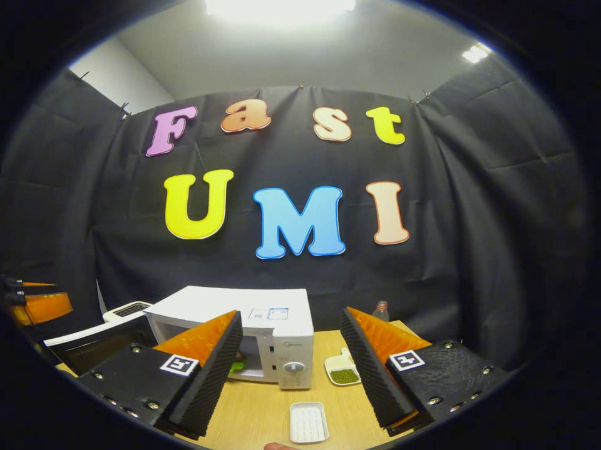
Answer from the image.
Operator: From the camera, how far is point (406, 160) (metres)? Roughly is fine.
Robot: 0.86 m
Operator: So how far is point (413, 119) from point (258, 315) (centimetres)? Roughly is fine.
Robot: 133 cm
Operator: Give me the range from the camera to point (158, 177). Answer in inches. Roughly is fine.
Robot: 28 in
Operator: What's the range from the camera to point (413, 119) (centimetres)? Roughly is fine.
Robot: 90 cm
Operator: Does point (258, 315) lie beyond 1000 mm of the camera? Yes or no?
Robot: No
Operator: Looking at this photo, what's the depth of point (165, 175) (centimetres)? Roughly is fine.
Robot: 72 cm
